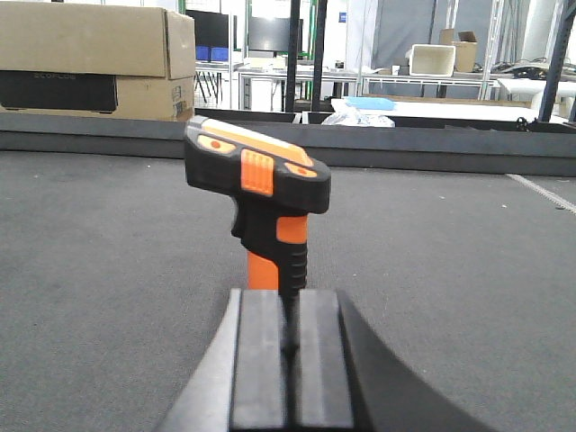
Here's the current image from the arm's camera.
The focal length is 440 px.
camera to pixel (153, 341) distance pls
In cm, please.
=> 37.5 centimetres.
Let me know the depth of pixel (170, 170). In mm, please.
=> 866 millimetres.
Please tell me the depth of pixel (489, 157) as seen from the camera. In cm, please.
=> 94.5 centimetres.
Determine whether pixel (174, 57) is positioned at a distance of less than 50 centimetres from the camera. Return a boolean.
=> False
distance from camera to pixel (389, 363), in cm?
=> 8.9 centimetres.
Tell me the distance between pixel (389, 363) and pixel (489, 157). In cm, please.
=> 95.4 centimetres.
